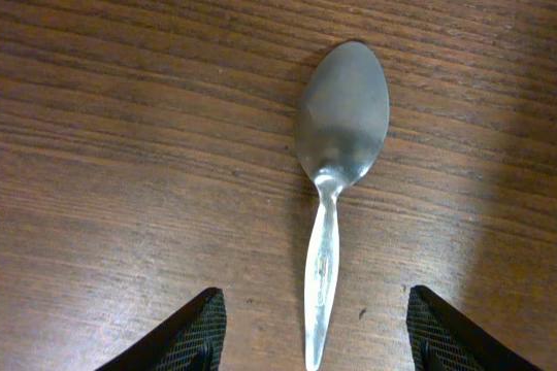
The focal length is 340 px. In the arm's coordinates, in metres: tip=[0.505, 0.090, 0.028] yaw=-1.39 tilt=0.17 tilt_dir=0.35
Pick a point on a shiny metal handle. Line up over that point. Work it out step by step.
Shiny metal handle: at (321, 276)
Where the gripper would land: (318, 263)
Offset right in the picture: about 0.001 m
Offset up in the picture: about -0.005 m
Picture right, in the arm's axes = (cos(yaw), sin(yaw)) = (cos(-1.39), sin(-1.39)) = (0.180, -0.984)
Picture up, in the arm's axes = (-sin(yaw), cos(yaw)) = (0.984, 0.180)
Move = offset right * picture right + offset up * picture up = 0.001 * (0.180, -0.984) + (-0.005) * (0.984, 0.180) = (-0.005, -0.002) m
New position = tip + move = (0.505, 0.090) + (-0.005, -0.002) = (0.500, 0.088) m
Length of the move = sqrt((-0.005)^2 + (-0.002)^2) = 0.005 m
Lined up before the move (within 0.02 m)? 0.005 < 0.02, so yes
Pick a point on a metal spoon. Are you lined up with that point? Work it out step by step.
Metal spoon: at (343, 107)
Where the gripper would land: (318, 263)
Offset right in the picture: about 0.007 m
Offset up in the picture: about 0.054 m
Picture right, in the arm's axes = (cos(yaw), sin(yaw)) = (cos(-1.39), sin(-1.39)) = (0.180, -0.984)
Picture up, in the arm's axes = (-sin(yaw), cos(yaw)) = (0.984, 0.180)
Move = offset right * picture right + offset up * picture up = 0.007 * (0.180, -0.984) + 0.054 * (0.984, 0.180) = (0.054, 0.003) m
New position = tip + move = (0.505, 0.090) + (0.054, 0.003) = (0.559, 0.093) m
Length of the move = sqrt(0.054^2 + 0.003^2) = 0.054 m
Lined up (within 0.02 m)? 0.054 >= 0.02, so no
